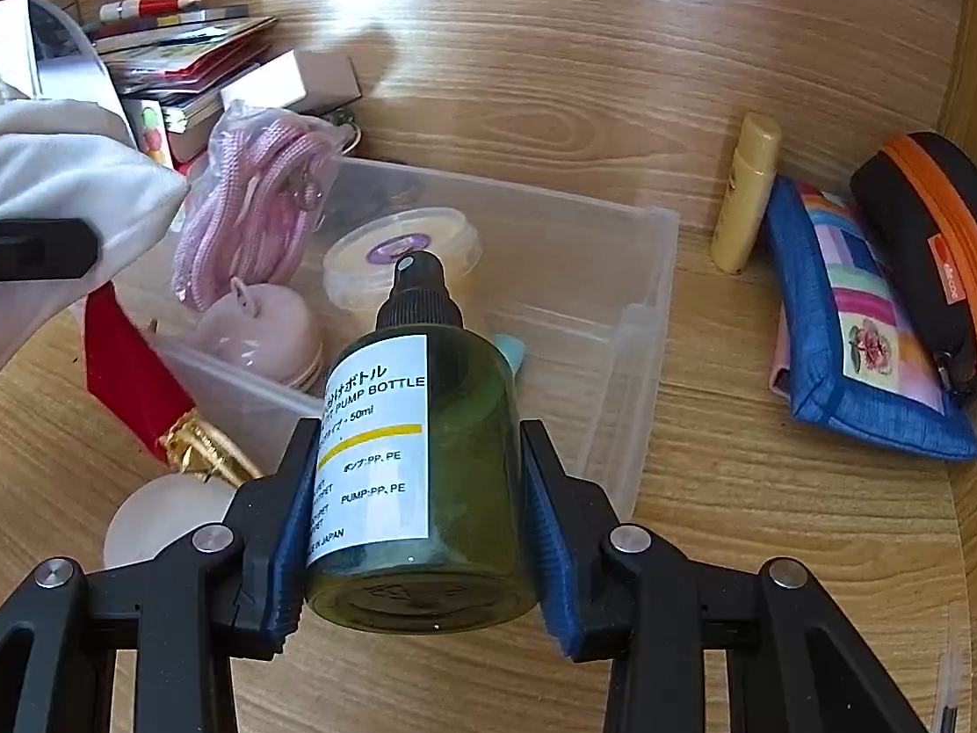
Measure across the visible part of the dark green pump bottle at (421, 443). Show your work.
Real size: about 3.6 cm
Opposite edges: (318, 454), (517, 433)
Size in pixels = sqrt((517 - 318)^2 + (454 - 433)^2) = 200 px
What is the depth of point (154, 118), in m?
0.332
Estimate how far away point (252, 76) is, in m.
0.332
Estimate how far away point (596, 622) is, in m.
0.061
